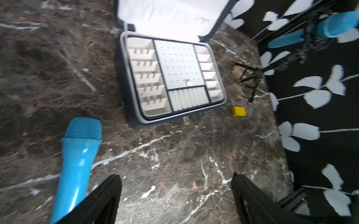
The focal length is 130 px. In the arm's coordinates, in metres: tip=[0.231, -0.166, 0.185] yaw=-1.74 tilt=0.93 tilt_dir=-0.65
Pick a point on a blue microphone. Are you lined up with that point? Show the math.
Blue microphone: pixel (77, 155)
Going straight down, the gripper lands at: (127, 163)
Error right in the image: about -0.076 m
Error up in the image: about 0.015 m
Image right, in the arm's axes = (cos(yaw), sin(yaw)) = (cos(-1.74), sin(-1.74)) = (-0.168, -0.986)
Image up, in the arm's axes = (-sin(yaw), cos(yaw)) = (0.986, -0.168)
Move = error right * image right + error up * image up = -0.076 * (-0.168, -0.986) + 0.015 * (0.986, -0.168) = (0.028, 0.072) m
Target = tip + move = (0.231, -0.166) + (0.028, 0.072) = (0.259, -0.094) m
Distance to move = sqrt(0.028^2 + 0.072^2) = 0.077 m
Lined up (within 0.02 m)? 0.077 >= 0.02, so no
